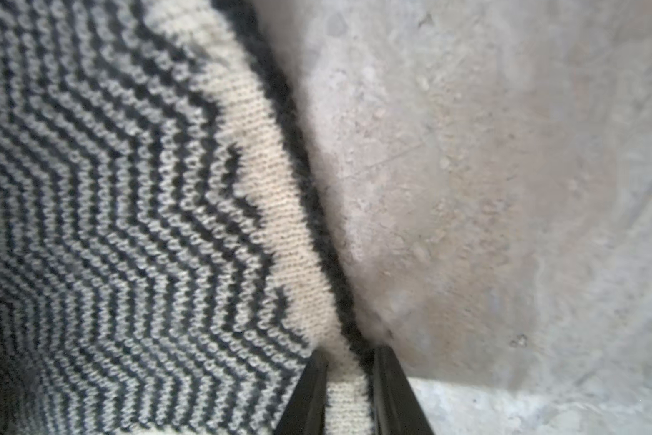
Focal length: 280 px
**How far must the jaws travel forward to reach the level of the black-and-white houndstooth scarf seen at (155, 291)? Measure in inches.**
0.3

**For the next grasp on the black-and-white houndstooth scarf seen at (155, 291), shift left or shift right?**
left

